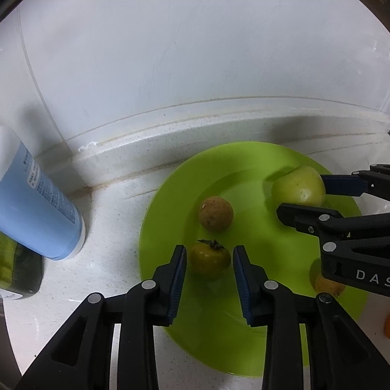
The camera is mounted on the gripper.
A string stretched from the small stemmed green fruit at <210, 259> to the brown round fruit at <215, 213> would measure 38 millimetres.
The z-distance from the camera to the spot at pixel <282, 228> is 150 millimetres.
From the viewpoint of this photo, the small stemmed green fruit at <210, 259> is 108 millimetres away.
Out of the green plate at <182, 186> and the brown round fruit at <215, 213>, closest to the camera is the brown round fruit.
In camera coordinates, the spot at pixel <322, 248> has a depth of 67 millimetres.
The estimated depth of the spot at pixel <260, 177> from the camera is 177 millimetres.
A string stretched from the green plate at <182, 186> to the spot at pixel <260, 177> would measure 79 millimetres.
